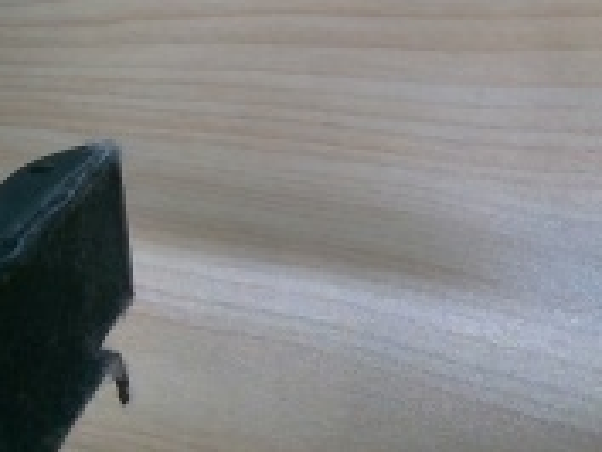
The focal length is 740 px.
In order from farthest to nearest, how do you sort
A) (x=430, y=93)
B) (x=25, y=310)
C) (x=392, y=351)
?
1. (x=430, y=93)
2. (x=392, y=351)
3. (x=25, y=310)

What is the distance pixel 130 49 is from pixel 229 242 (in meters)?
0.061

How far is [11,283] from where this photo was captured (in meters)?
0.075

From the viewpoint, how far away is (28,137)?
0.172 meters

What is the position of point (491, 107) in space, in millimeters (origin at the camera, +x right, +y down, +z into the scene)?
(41, -26, 154)

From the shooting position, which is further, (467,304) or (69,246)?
(467,304)

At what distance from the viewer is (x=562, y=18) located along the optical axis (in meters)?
0.162

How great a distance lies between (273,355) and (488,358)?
0.039m

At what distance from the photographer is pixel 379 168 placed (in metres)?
0.152

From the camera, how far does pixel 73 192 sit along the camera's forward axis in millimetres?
88

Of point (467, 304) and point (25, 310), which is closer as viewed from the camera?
point (25, 310)

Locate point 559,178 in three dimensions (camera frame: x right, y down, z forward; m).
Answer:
(0.052, -0.010, 0.144)

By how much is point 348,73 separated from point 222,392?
7.4cm

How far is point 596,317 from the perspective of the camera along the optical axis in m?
0.131

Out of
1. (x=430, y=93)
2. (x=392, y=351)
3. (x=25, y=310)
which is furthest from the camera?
(x=430, y=93)

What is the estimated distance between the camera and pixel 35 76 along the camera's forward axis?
18.1cm

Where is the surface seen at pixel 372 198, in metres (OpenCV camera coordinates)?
(0.015, -0.006, 0.149)

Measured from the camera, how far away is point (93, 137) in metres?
0.169

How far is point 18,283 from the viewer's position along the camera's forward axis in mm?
76

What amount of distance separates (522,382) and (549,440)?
10mm

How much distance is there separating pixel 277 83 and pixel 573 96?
6.5cm
